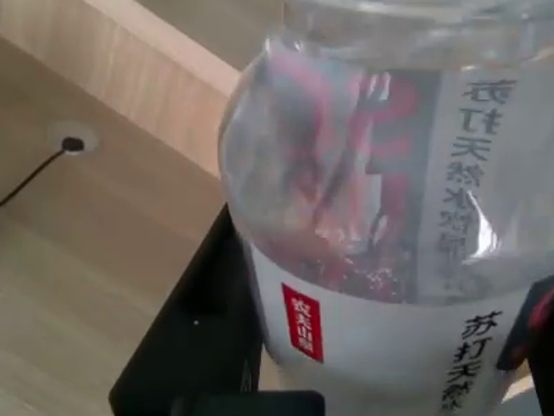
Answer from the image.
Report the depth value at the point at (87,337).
0.472 m

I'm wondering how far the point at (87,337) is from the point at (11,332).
0.063 m

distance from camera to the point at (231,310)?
0.090 m

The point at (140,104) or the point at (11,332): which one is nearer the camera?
the point at (11,332)

